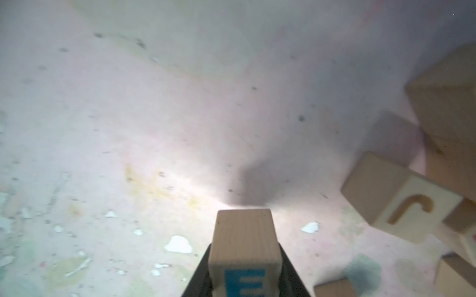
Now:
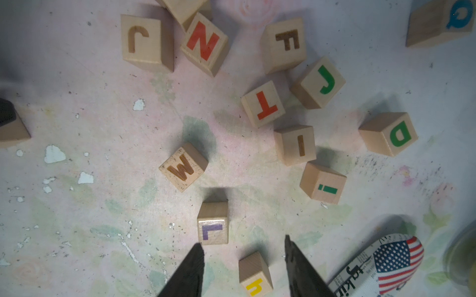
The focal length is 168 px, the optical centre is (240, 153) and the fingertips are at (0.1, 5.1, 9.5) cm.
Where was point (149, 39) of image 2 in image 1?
[429, 215]
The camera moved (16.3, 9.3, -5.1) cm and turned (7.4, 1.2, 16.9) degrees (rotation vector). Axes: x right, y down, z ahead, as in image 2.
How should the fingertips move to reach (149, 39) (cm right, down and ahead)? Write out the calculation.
In image 1: (429, 215)
Lens distortion: small
With the camera's turn undone = (429, 215) rotated by (-7.4, -1.2, -16.9) degrees = (441, 179)
Parallax in x = 441 - 149 = 292 px
Pixels from centre = 441 - 240 = 201 px
Depth = (focal length * move right - pixels from centre * move ahead) / parallax = (168 * 16.3 - 201 * (-5.1)) / 292 = (2738.4 - (-1025.1)) / 292 = 3763.5 / 292 = 12.9 cm
Right of the camera: about -7.0 cm
Down from the camera: about -8.3 cm
From the fingertips = (right, down, depth) - fingertips = (-7.0, -8.3, 12.9) - (0.1, 5.1, 9.5) = (-7.1, -13.4, 3.4) cm
Between the fingers? no
